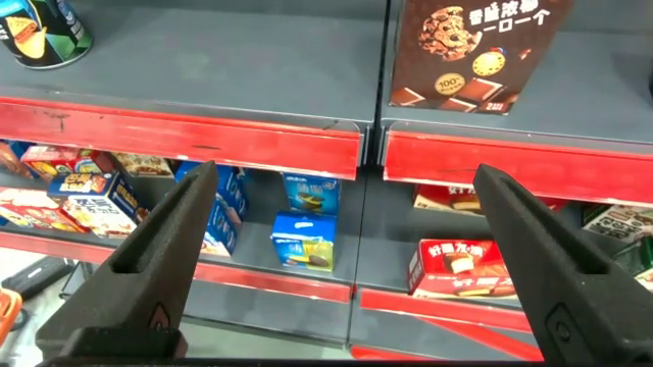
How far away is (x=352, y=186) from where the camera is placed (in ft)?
2.320

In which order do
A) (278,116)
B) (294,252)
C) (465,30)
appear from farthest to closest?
(294,252) → (278,116) → (465,30)

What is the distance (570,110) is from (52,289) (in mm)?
1458

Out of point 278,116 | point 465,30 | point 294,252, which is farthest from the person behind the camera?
point 294,252

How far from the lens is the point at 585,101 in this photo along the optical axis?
25.8 centimetres

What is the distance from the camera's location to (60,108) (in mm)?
292

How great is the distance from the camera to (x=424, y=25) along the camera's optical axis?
0.207 m

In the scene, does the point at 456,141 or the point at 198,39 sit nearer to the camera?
the point at 456,141

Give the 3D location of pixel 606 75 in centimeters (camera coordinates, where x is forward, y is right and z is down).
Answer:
(27.2, 23.2, -8.8)

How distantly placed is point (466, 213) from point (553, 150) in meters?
0.438

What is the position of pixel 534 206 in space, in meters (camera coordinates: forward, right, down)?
(0.098, 0.062, 0.007)

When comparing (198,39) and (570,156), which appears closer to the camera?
(570,156)

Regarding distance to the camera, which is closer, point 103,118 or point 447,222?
point 103,118

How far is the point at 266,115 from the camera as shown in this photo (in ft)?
0.940

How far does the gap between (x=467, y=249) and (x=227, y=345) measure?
0.744 meters

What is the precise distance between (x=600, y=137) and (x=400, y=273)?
42.2cm

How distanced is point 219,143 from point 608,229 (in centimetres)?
65.8

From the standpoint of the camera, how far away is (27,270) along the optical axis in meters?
1.130

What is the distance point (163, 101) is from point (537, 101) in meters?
0.307

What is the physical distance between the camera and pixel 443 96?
250mm

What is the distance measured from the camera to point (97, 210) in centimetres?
55.3

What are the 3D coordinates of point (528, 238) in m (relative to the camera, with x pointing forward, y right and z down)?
(0.093, 0.057, 0.016)

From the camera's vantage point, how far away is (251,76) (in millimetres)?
308
